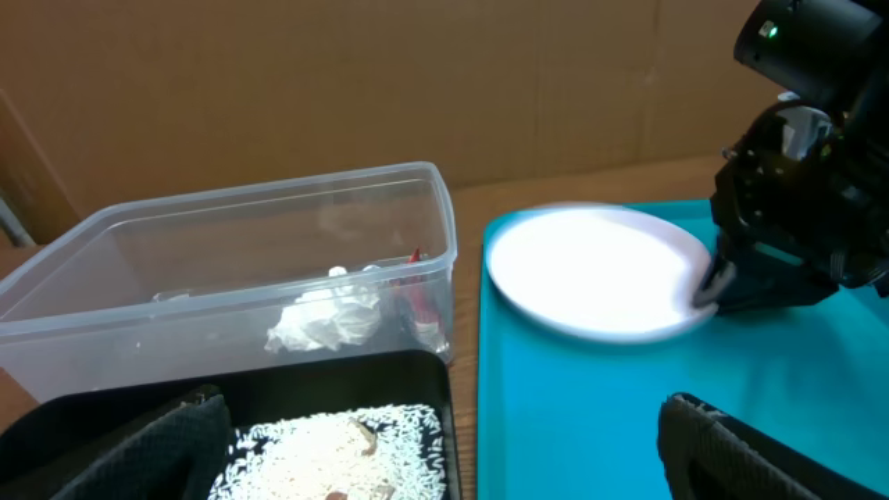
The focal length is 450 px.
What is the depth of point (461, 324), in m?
0.368
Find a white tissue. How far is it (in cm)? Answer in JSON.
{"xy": [331, 318], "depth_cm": 28.4}
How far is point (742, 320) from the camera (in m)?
0.336
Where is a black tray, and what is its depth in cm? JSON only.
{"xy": [295, 390], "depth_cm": 28.8}
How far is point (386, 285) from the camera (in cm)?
27.0
